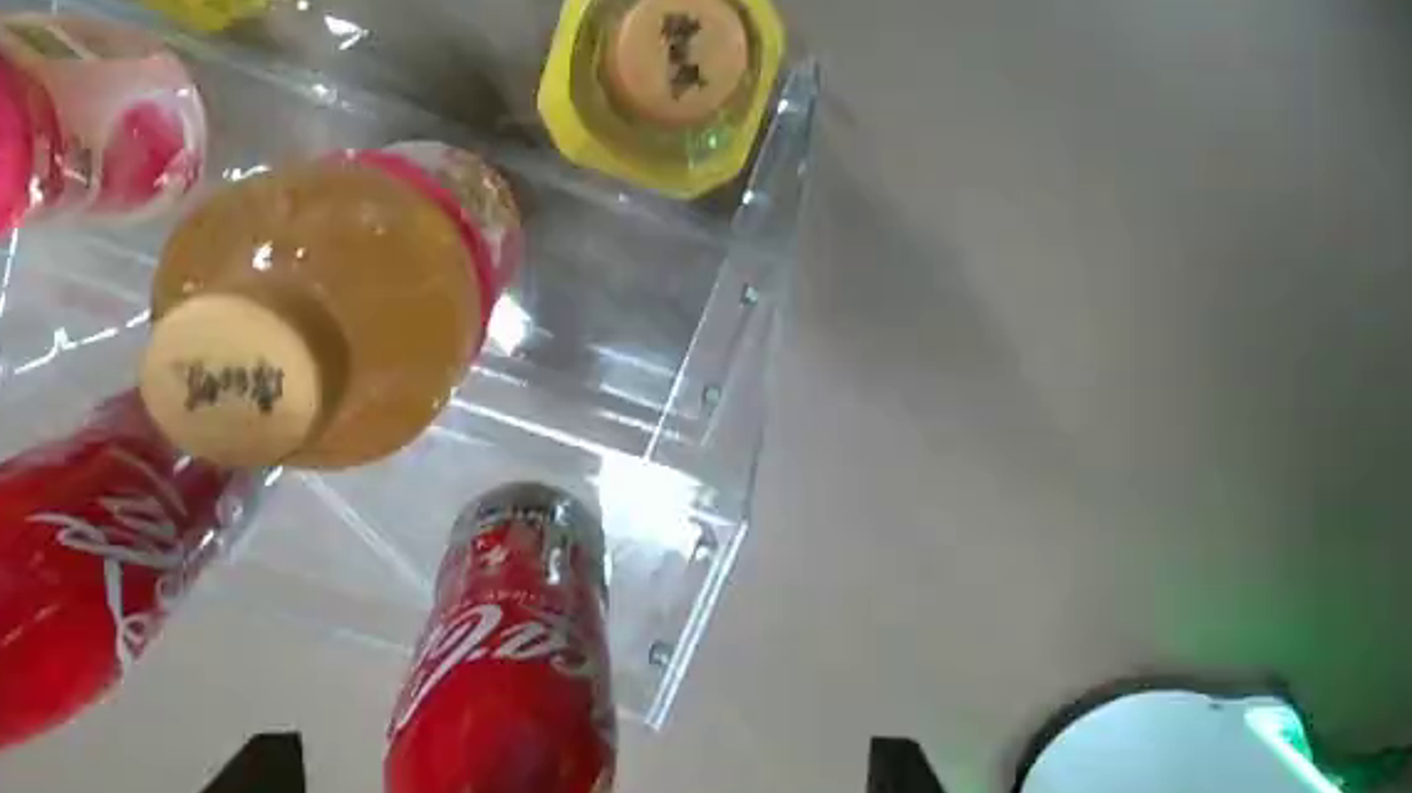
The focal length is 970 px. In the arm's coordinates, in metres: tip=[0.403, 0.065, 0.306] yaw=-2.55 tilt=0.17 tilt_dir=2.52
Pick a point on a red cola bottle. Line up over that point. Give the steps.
Red cola bottle: at (499, 749)
Where the gripper would land: (596, 361)
Offset right in the picture ≈ -0.019 m
Offset up in the picture ≈ -0.020 m
Picture right, in the arm's axes = (cos(yaw), sin(yaw)) = (cos(-2.55), sin(-2.55)) = (-0.830, -0.558)
Picture up, in the arm's axes = (-sin(yaw), cos(yaw)) = (0.558, -0.830)
Move = offset right × picture right + offset up × picture up = -0.019 × (-0.830, -0.558) + (-0.020) × (0.558, -0.830) = (0.005, 0.027) m
Goal = tip + move = (0.403, 0.065) + (0.005, 0.027) = (0.408, 0.092) m
Length of the move = √(0.005² + 0.027²) = 0.027 m
Already lined up (within 0.02 m)? 0.027 ≥ 0.02, so no
